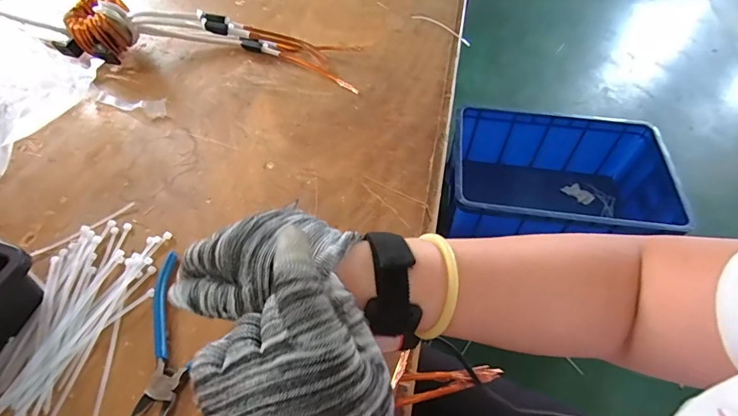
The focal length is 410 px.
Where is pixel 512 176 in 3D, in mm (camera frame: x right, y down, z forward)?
(488, -106, 1412)

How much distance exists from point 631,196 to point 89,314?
1.447m

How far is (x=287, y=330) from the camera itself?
0.595 feet

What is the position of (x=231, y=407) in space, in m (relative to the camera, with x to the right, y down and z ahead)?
(-0.059, 0.086, 0.176)

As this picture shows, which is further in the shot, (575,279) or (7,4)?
(7,4)

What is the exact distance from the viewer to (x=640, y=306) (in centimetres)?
26.9

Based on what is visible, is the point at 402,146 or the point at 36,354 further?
the point at 402,146

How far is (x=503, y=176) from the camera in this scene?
141.4cm

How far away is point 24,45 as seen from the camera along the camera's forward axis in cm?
60.8

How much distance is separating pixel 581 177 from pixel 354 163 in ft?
3.766

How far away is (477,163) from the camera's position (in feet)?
4.697

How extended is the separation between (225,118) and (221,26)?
0.470 feet

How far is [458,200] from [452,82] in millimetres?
505

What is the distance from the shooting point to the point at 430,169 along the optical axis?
49.0 centimetres

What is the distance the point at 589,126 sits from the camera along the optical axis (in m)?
1.267

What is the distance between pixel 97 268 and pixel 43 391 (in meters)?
0.114

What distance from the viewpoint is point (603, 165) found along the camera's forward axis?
4.433ft

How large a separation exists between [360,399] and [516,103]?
1.740m

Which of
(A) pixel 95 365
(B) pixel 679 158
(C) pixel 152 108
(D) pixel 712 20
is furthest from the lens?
(D) pixel 712 20

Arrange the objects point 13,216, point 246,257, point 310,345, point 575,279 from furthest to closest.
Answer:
point 13,216 > point 575,279 > point 246,257 > point 310,345

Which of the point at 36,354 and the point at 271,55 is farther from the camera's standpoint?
the point at 271,55

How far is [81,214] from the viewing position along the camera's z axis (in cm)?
44.0

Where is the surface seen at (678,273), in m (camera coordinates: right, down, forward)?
(0.197, 0.042, 0.267)
